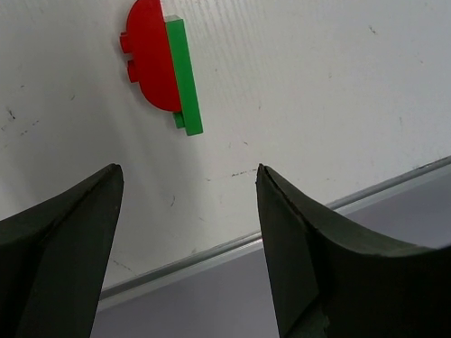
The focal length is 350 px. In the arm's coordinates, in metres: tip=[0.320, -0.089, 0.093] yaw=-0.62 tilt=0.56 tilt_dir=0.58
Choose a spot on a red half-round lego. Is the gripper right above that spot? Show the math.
Red half-round lego: pixel (143, 41)
Where the gripper would land: (164, 111)
Offset right in the image: about -0.013 m
Offset up in the image: about 0.048 m
Image right, in the arm's axes = (cos(yaw), sin(yaw)) = (cos(-0.62), sin(-0.62)) = (0.814, -0.581)
Image up, in the arm's axes = (-sin(yaw), cos(yaw)) = (0.581, 0.814)
Move = offset right * image right + offset up * image up = -0.013 * (0.814, -0.581) + 0.048 * (0.581, 0.814) = (0.017, 0.047) m
Target = tip + move = (0.320, -0.089) + (0.017, 0.047) = (0.337, -0.042) m
Distance to move = sqrt(0.017^2 + 0.047^2) = 0.050 m
Lined up (within 0.02 m)? 0.050 >= 0.02, so no
